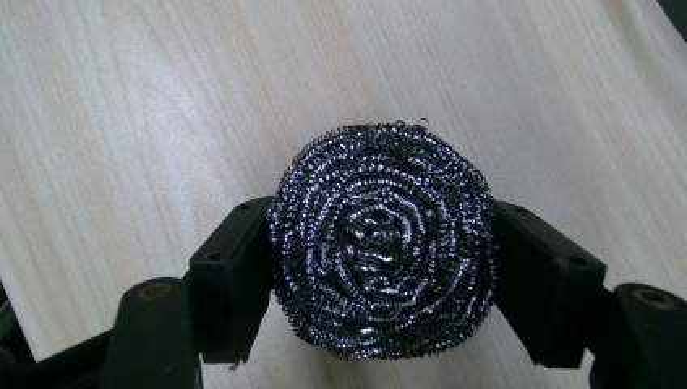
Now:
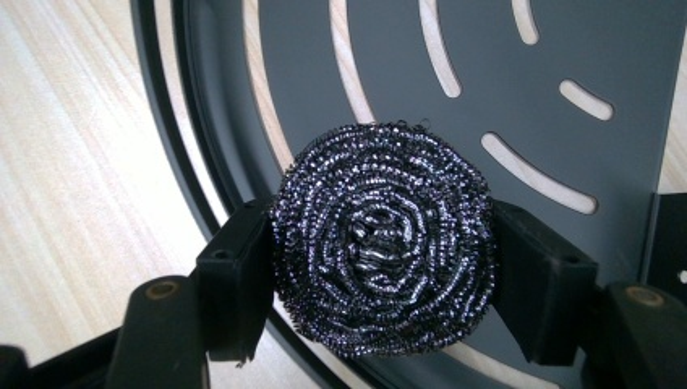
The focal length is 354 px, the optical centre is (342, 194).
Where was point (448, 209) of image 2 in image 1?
moved
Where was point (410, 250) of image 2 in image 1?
moved
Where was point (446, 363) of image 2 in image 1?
out of view
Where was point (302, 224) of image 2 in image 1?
moved
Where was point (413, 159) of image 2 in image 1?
moved
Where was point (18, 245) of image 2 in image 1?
out of view
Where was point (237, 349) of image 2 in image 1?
on the gripper
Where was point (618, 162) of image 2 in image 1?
out of view
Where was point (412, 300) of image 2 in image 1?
moved
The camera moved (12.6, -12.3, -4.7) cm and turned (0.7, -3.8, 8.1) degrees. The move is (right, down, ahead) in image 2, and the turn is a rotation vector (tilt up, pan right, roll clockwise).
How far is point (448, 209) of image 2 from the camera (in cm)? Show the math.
Same point in image 1: it moved, so can't triangulate
Depth ≈ 7.2 cm
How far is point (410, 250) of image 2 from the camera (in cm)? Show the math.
Same point in image 1: it moved, so can't triangulate
Depth ≈ 7.0 cm
